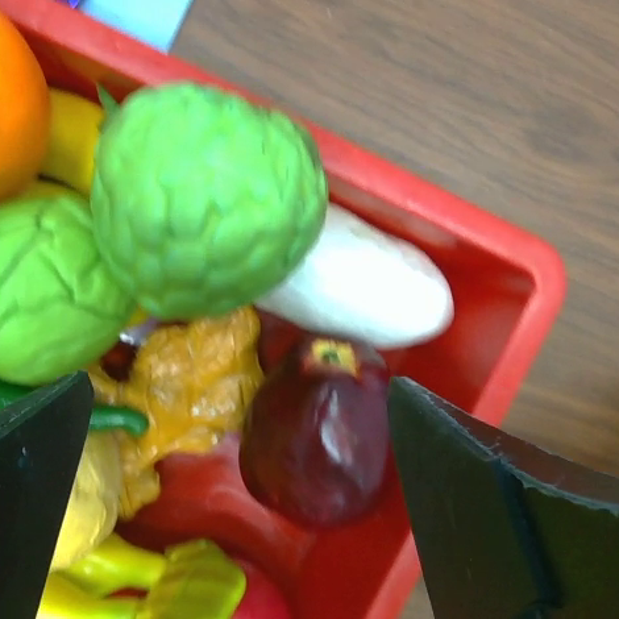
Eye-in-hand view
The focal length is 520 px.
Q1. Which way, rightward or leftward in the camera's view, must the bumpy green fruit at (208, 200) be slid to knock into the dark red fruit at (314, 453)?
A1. rightward

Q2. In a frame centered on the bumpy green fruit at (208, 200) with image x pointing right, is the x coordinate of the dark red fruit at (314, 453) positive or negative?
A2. positive

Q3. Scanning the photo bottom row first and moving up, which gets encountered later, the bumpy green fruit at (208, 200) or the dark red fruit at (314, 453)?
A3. the bumpy green fruit

